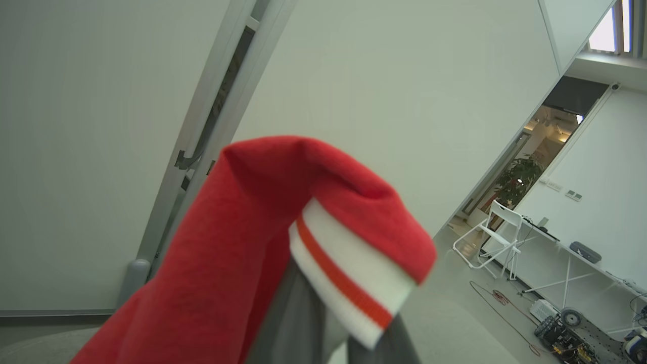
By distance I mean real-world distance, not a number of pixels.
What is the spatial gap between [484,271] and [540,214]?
39.69 inches

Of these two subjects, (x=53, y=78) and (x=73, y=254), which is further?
(x=73, y=254)

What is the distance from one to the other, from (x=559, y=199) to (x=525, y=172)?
991mm

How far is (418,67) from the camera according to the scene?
0.590 m

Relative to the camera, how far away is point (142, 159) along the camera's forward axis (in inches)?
16.93

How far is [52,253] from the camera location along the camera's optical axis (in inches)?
17.00

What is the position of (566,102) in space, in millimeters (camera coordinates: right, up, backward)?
(3354, 1084, -3250)

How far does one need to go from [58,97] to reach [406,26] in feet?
2.049

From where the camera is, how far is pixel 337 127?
1.885 ft

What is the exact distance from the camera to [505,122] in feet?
2.917

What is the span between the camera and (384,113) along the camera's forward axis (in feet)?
2.022

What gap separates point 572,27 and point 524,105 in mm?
274

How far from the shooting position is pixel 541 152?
370.4 cm

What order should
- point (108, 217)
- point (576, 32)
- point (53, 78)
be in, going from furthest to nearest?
point (576, 32), point (108, 217), point (53, 78)

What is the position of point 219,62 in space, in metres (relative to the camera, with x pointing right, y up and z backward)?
(-0.174, 0.200, -0.412)

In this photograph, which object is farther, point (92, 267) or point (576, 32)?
point (576, 32)

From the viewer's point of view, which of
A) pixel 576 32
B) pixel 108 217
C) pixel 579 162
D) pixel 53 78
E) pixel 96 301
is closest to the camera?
pixel 53 78

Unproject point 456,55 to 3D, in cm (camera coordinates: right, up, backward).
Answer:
(34.2, 32.0, -62.1)

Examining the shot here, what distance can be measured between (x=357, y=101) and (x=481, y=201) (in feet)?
14.393

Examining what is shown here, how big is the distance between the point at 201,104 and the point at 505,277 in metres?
3.722

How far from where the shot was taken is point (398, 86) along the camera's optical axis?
591 millimetres

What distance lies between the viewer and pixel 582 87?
123.17 inches
